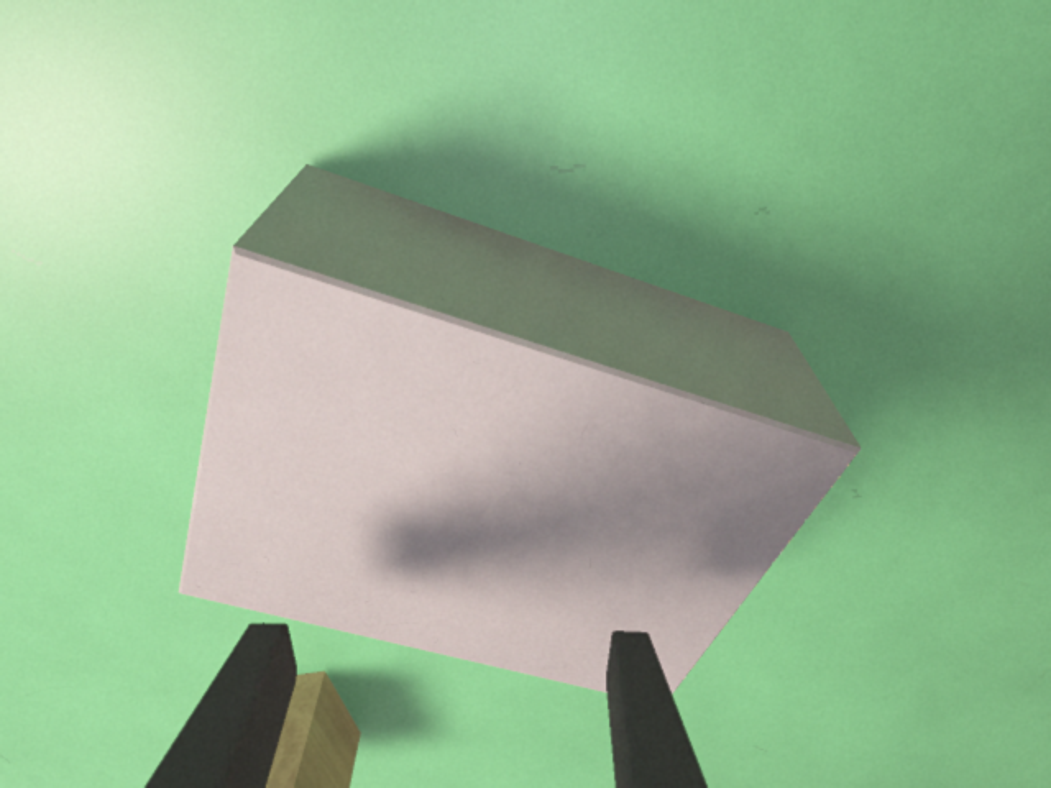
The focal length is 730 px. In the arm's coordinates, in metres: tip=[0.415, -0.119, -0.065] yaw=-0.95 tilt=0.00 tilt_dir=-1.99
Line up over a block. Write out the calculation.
Block: pixel (316, 737)
Spot straight below the gripper: (460, 563)
Offset right in the picture ≈ -0.045 m
Offset up in the picture ≈ -0.099 m
Picture right, in the arm's axes = (cos(yaw), sin(yaw)) = (cos(-0.95), sin(-0.95)) = (0.582, -0.813)
Picture up, in the arm's axes = (-sin(yaw), cos(yaw)) = (0.813, 0.582)
Move = offset right · picture right + offset up · picture up = -0.045 · (0.582, -0.813) + (-0.099) · (0.813, 0.582) = (-0.107, -0.021) m
New position = tip + move = (0.415, -0.119) + (-0.107, -0.021) = (0.308, -0.140) m
Length of the move = √((-0.107)² + (-0.021)²) = 0.109 m
Lined up to begin with (within 0.02 m)? 0.109 ≥ 0.02, so no
